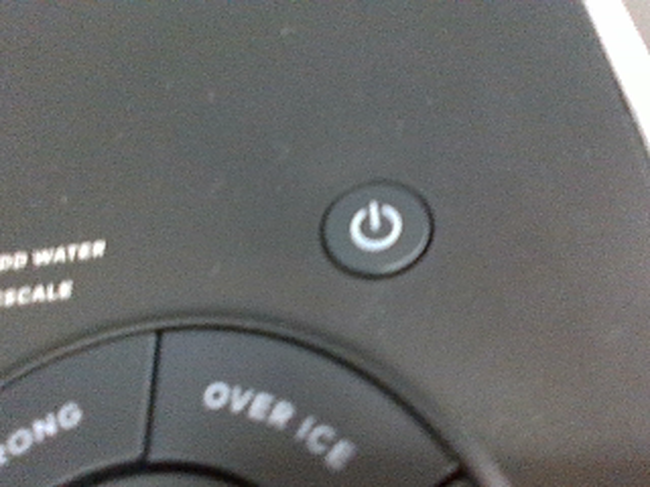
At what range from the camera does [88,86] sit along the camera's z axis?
87 millimetres

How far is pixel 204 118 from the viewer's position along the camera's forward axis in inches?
3.18

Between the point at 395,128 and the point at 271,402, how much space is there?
1.41 inches

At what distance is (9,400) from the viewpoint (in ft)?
0.207

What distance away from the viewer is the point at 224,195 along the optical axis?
7.4cm

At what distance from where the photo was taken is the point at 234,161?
0.251 ft

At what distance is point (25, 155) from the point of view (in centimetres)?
8.2

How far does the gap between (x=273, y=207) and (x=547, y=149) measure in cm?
3.2

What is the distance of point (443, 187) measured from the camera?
0.230 ft

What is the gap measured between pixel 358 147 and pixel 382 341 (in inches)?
0.99

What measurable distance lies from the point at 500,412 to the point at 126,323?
1.55 inches

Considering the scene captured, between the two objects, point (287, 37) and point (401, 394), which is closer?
point (401, 394)

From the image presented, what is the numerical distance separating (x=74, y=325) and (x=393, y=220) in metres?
0.037

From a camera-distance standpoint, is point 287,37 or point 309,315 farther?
point 287,37

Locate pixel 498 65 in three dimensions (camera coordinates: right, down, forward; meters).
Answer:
(0.020, -0.022, 0.078)

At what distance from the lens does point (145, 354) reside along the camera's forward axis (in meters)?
0.064

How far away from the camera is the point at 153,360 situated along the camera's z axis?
63mm

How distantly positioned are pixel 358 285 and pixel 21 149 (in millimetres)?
50

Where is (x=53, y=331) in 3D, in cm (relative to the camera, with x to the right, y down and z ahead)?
(-3.0, 1.0, 6.8)

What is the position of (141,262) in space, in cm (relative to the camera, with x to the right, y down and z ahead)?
(-2.2, 0.2, 7.1)
